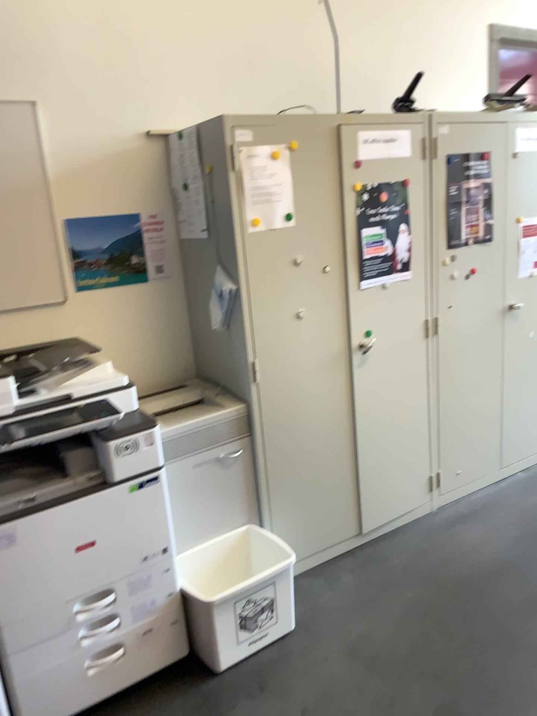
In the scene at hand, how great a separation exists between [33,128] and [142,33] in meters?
0.61

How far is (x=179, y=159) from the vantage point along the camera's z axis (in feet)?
7.59

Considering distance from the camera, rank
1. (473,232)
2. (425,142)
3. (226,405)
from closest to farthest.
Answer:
(226,405) → (425,142) → (473,232)

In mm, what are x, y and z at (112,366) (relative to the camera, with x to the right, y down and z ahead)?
(-657, 69, 2510)

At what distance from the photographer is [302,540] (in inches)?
102

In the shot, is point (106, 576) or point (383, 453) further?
point (383, 453)

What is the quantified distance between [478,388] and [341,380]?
960 mm

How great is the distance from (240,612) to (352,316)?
1245 mm

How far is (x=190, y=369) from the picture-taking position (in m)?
2.70

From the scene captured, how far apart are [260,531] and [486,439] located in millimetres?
1460

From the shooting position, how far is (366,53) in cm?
303

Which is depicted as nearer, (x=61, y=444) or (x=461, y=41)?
(x=61, y=444)

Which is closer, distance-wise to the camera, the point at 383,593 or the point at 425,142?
the point at 383,593

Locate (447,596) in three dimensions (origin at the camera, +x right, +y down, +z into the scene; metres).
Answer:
(0.72, 0.99, 2.38)

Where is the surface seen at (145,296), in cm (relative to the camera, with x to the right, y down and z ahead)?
(-53, -23, 257)

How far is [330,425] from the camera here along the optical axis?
2.58 m

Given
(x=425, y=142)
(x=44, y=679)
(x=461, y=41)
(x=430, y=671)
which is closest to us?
(x=44, y=679)

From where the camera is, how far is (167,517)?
218cm

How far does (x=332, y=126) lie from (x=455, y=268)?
980 millimetres

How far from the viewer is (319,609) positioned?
7.75ft

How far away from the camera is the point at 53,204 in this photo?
2.29 meters

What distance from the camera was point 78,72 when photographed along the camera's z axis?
7.47 ft

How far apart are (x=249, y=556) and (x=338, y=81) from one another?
2271mm
